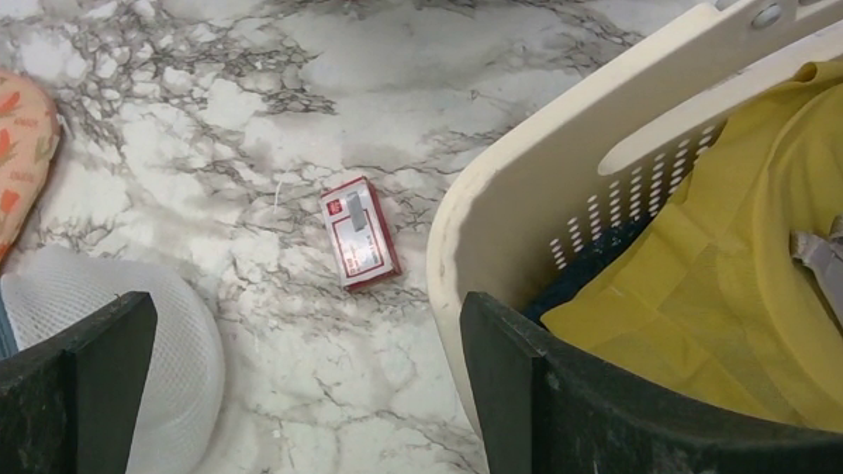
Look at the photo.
Operator: Distance between end-effector fingertips and the basket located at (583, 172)?
Robot: 12.9 cm
Operator: Figure out whether the fabric located at (702, 312) lies left or right of the hand.
Robot: right
Operator: depth of the fabric located at (702, 312)
Robot: 20.7 cm
